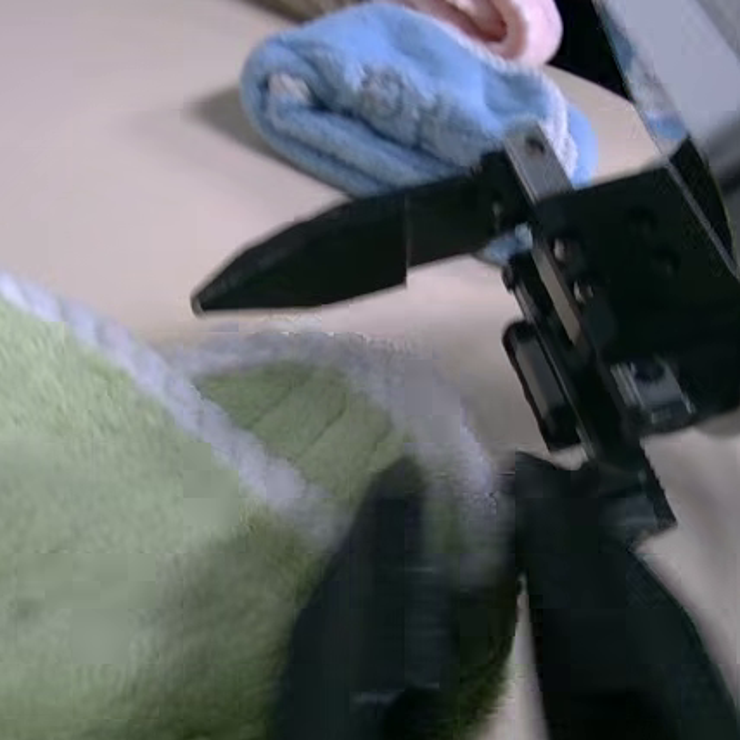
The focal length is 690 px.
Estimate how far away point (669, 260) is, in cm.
13.6
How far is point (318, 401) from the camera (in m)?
0.133
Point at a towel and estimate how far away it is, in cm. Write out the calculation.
Pixel: (376, 95)
Opposite edges: (245, 105), (559, 90)
Apparent size = √((559 - 245)² + (105 - 90)²) = 314 px
Actual size ≈ 14.8 cm
Depth = focal length · actual size / apparent size = 690 · 14.8 / 314 = 32.5 cm
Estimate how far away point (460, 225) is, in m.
0.168
